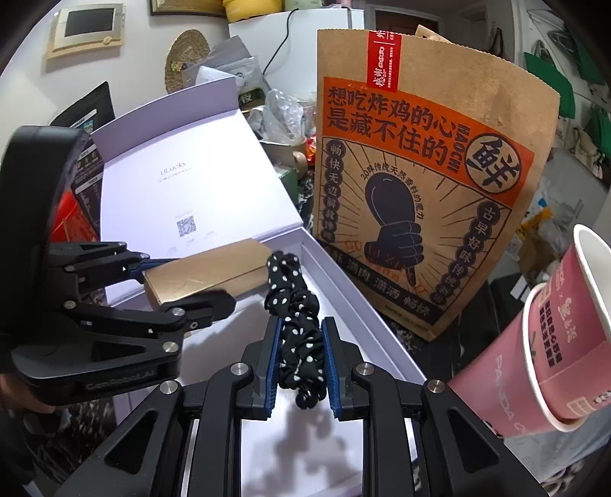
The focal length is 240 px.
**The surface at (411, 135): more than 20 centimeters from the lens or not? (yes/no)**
no

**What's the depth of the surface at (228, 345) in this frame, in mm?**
207 millimeters

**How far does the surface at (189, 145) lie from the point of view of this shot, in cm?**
25.3 centimeters

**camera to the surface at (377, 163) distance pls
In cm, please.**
14.3 centimeters

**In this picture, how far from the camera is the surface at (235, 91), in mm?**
266 millimeters

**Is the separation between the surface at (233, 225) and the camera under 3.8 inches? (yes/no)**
no

